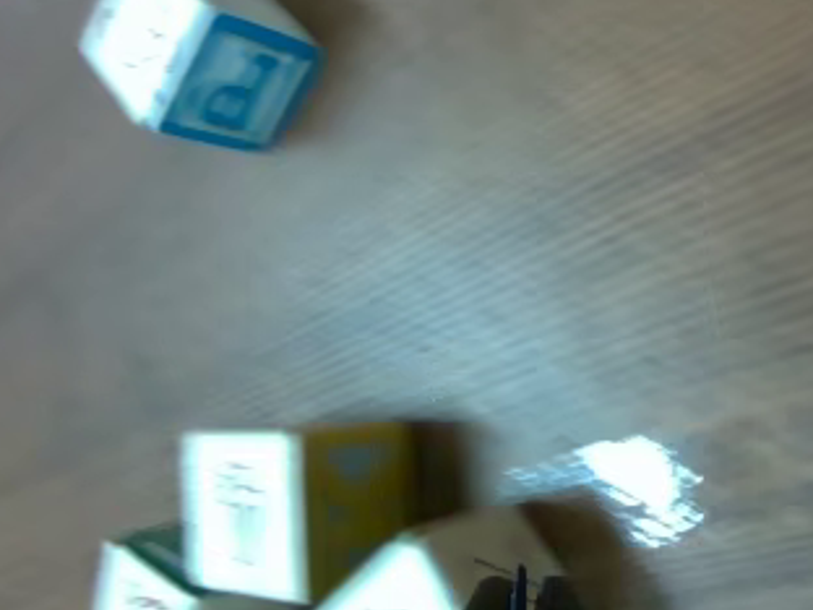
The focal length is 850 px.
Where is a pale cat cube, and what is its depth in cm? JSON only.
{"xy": [199, 50], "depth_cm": 16.7}
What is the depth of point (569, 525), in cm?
15.0
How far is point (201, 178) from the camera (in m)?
0.207
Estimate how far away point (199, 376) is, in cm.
20.7
